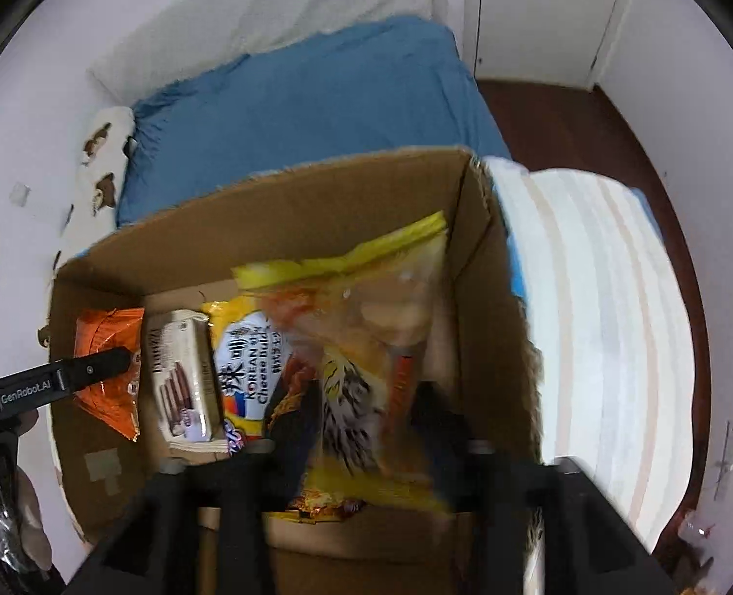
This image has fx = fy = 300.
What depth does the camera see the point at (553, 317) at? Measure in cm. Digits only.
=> 19.7
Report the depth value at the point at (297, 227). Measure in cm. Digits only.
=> 16.6
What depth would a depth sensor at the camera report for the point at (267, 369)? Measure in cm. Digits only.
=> 19.2
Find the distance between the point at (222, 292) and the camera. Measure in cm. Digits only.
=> 24.8
